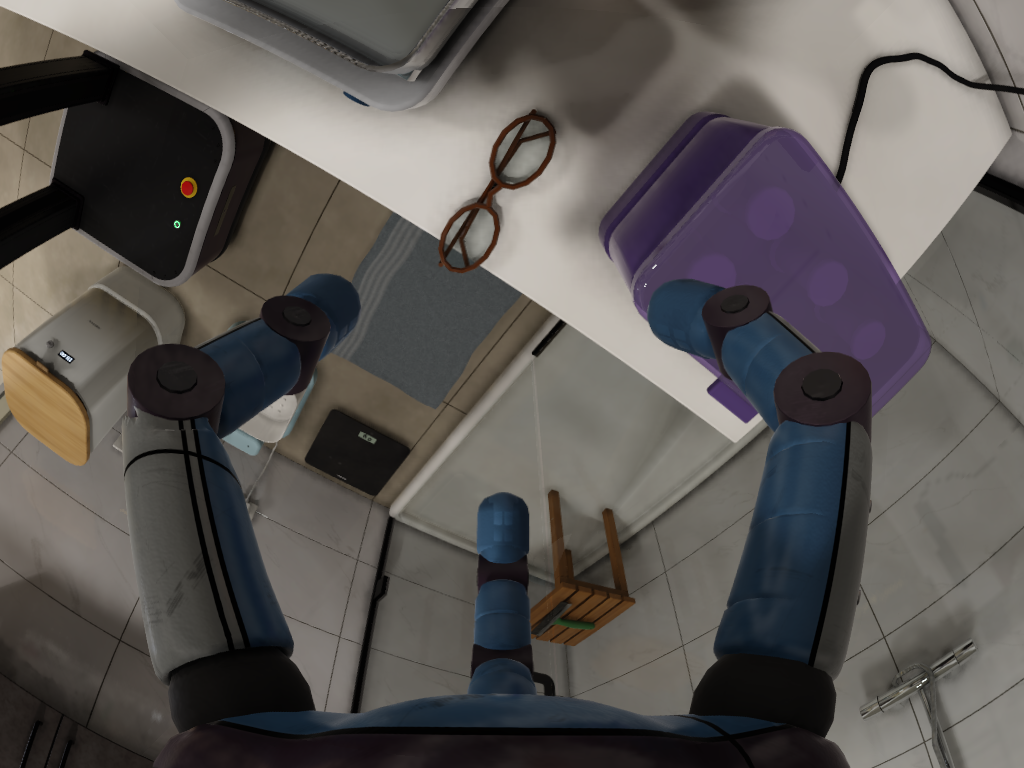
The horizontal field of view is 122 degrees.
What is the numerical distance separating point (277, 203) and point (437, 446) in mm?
912

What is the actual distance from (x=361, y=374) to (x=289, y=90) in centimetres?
120.3

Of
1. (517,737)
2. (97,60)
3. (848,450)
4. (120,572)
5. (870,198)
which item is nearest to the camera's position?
(517,737)

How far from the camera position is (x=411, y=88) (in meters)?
0.227

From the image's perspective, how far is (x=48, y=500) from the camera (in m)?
0.886

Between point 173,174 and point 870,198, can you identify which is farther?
point 173,174

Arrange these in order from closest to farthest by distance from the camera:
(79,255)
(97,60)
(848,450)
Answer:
1. (848,450)
2. (97,60)
3. (79,255)

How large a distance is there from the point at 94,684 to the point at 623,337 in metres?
1.388

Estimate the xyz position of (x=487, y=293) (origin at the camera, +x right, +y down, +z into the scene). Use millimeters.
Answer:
(-65, -241, 1264)

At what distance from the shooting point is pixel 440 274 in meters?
1.230

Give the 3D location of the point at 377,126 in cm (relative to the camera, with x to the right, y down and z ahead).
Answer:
(-9.0, -17.3, 28.2)

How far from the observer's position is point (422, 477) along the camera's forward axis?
159.7 cm

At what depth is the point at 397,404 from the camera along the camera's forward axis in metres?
1.477

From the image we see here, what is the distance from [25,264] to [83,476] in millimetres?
925

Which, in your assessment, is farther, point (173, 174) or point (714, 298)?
point (173, 174)

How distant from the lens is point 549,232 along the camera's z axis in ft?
1.075

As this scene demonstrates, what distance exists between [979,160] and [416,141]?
0.506m

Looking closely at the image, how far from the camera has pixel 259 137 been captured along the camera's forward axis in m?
0.895

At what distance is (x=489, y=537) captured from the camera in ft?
0.501

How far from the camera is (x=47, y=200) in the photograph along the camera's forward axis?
0.712 m

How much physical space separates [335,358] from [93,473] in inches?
34.64

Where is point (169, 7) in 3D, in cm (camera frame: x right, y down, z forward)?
(-25.1, -27.6, 20.9)

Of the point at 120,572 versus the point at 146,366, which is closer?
the point at 146,366
